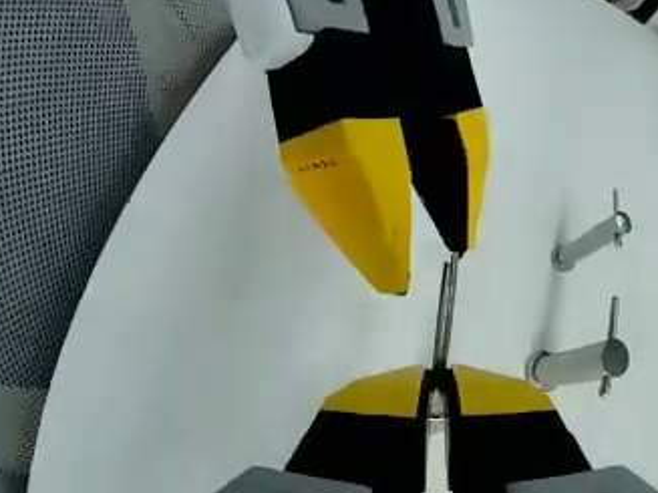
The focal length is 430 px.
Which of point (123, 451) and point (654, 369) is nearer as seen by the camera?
point (123, 451)

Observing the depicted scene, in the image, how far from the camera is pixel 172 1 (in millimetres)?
239

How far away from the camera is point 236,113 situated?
25.3cm

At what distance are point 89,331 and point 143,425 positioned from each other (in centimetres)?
5.5

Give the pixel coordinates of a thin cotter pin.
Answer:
(445, 302)

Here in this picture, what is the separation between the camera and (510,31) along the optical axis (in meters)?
0.320

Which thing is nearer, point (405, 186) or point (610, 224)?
point (405, 186)

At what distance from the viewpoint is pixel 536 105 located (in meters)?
0.292

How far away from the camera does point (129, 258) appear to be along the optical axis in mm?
215

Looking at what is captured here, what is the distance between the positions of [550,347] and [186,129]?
0.256 metres

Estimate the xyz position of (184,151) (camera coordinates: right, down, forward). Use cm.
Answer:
(-8.8, -5.2, 23.9)

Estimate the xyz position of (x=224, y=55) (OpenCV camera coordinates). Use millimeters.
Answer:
(-77, -127, 267)

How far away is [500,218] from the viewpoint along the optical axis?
0.252 meters

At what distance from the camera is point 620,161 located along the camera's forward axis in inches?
11.30

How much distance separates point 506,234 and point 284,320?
143 millimetres

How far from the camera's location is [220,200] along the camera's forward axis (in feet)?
0.764

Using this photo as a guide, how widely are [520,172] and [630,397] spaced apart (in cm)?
17.8
